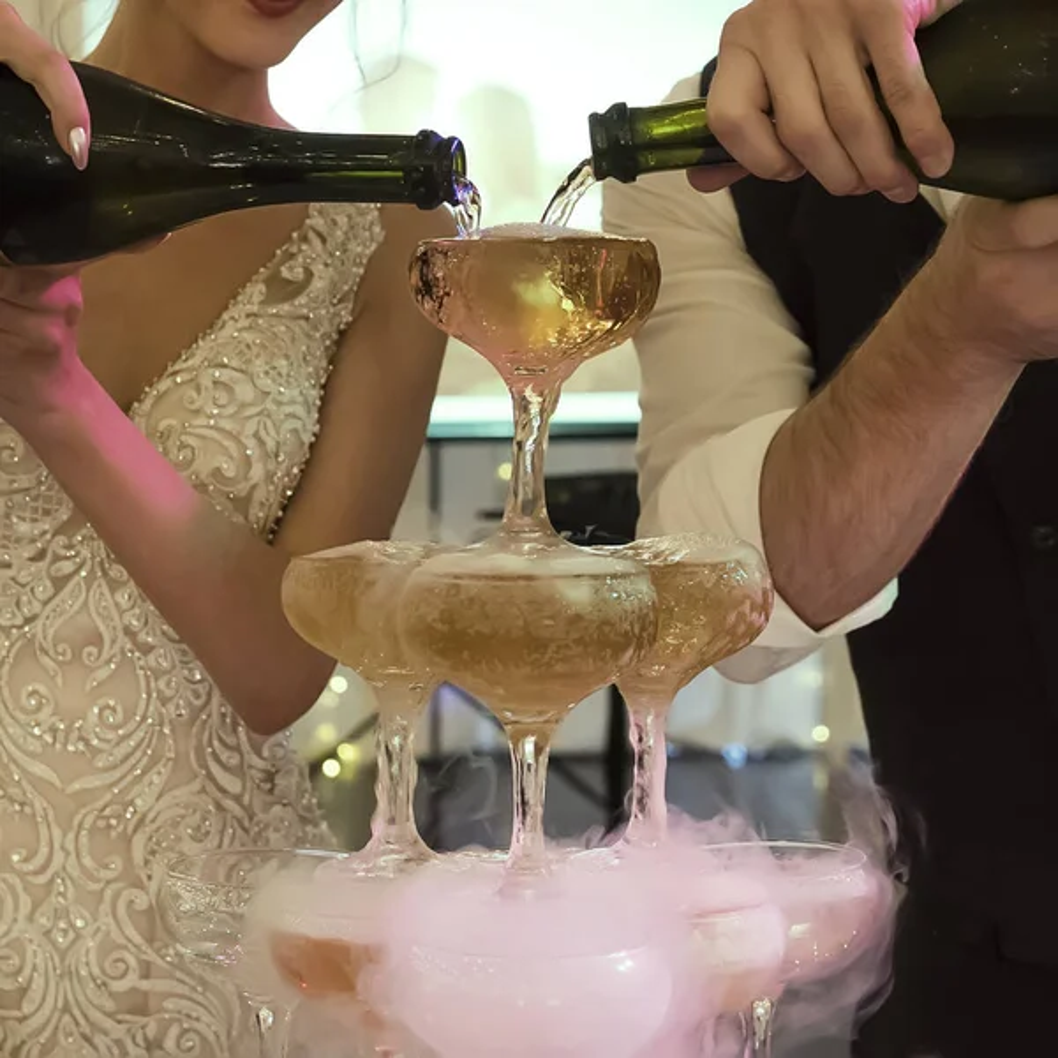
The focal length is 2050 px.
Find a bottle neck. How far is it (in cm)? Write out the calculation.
Pixel: (268, 154)
Endpoints: (96, 122), (459, 182)
Size in the image = sqrt((459 - 96)^2 + (182 - 122)^2) = 368 px
Real size: about 13.5 cm
Depth = focal length * real size / size in the image = 2050 * 13.5 / 368 = 75.2 cm
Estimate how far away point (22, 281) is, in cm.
76.0
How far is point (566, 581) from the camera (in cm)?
59.6
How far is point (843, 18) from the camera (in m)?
0.676
